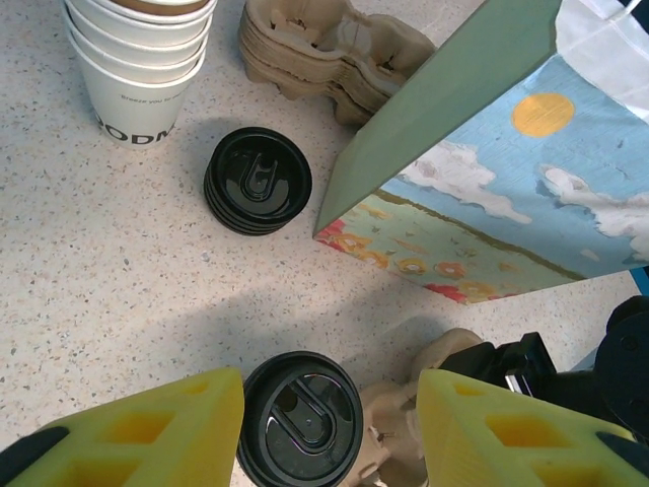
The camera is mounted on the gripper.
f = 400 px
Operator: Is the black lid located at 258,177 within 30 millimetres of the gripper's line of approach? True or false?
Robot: false
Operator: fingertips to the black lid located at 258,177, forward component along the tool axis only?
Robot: Looking down the gripper's axis, the fingertips are behind the black lid located at 258,177 by 27.4 centimetres.
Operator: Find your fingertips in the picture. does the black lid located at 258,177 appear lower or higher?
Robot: In the picture, the black lid located at 258,177 appears higher than the fingertips.
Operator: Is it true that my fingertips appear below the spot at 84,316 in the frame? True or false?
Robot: True.
